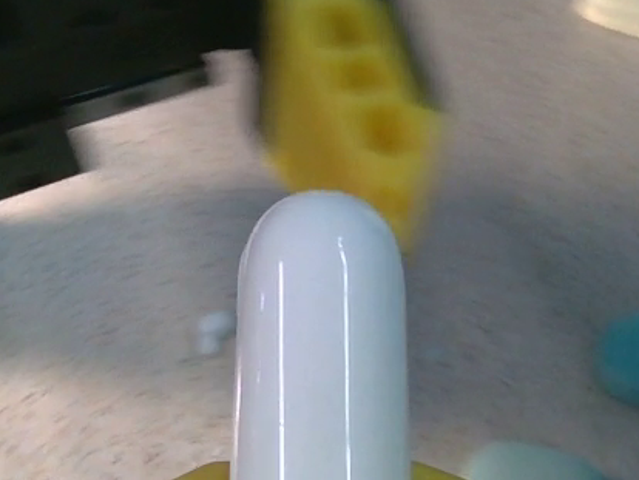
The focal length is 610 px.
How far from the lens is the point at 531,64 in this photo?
43.9 cm

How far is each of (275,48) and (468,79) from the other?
12.86 inches

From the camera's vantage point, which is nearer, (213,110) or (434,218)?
(434,218)

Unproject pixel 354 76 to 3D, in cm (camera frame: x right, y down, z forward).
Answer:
(0.7, -3.4, 12.9)

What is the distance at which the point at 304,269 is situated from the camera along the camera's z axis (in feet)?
0.232

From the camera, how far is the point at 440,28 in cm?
47.4

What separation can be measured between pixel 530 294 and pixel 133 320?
224mm

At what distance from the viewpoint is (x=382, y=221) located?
7.8cm

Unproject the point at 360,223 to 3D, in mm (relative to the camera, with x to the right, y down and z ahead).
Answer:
(5, -2, 74)

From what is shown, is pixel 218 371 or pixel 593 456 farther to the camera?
pixel 218 371

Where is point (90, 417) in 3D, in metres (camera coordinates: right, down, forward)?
(-0.121, 0.094, 0.312)

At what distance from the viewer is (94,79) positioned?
0.151m

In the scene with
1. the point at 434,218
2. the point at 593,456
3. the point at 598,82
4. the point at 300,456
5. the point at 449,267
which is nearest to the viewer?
the point at 300,456

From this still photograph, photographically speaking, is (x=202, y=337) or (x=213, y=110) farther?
(x=213, y=110)

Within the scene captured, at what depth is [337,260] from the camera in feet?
0.233

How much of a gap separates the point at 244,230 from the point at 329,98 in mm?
259

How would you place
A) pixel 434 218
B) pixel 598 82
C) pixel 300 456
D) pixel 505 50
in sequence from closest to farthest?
pixel 300 456 → pixel 434 218 → pixel 598 82 → pixel 505 50

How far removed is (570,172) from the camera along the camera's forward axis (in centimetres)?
37.8

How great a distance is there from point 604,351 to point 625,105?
0.654ft

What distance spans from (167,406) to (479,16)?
1.213 ft

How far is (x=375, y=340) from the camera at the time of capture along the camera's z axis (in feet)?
0.225

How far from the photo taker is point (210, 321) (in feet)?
1.085

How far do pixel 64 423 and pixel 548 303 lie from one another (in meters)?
0.267
